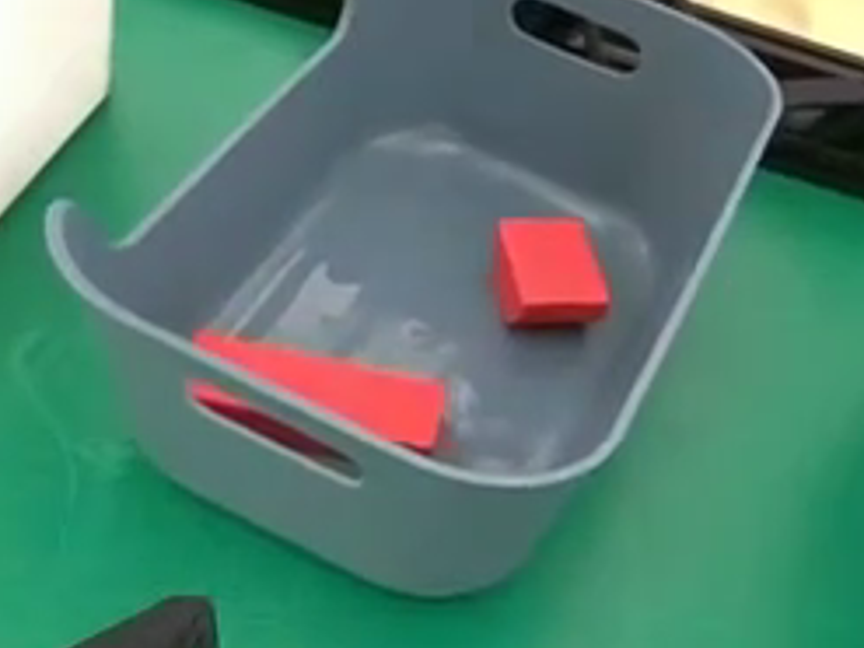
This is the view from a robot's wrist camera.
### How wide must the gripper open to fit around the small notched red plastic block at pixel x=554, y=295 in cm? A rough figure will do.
Approx. 3 cm

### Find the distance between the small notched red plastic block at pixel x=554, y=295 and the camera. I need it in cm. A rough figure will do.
Approx. 35 cm

